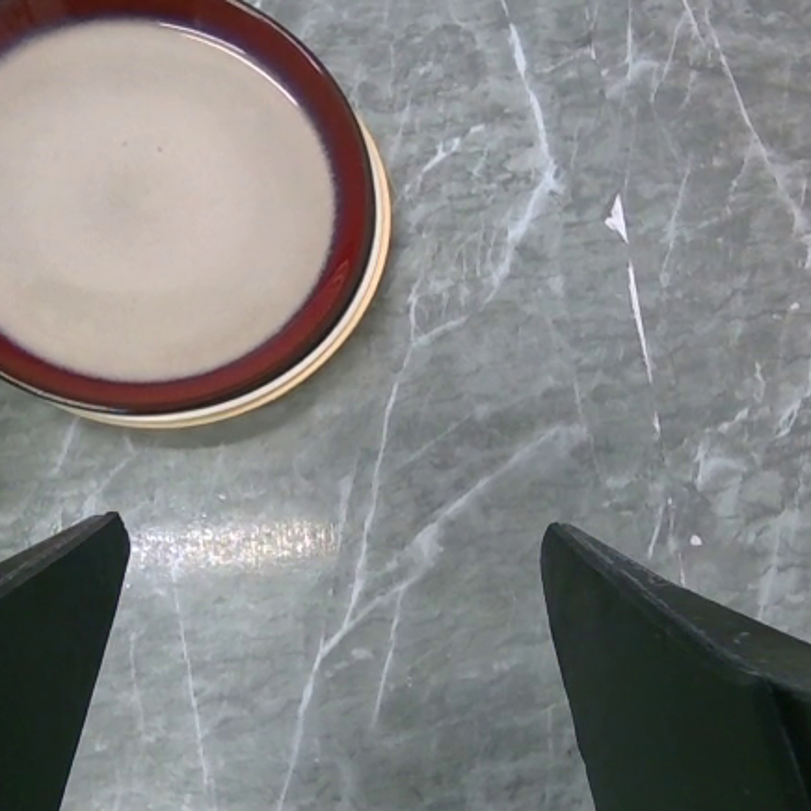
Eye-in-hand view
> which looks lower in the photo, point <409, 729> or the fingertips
Point <409, 729>
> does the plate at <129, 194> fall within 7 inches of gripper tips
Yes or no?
No
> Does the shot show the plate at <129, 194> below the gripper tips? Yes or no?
No
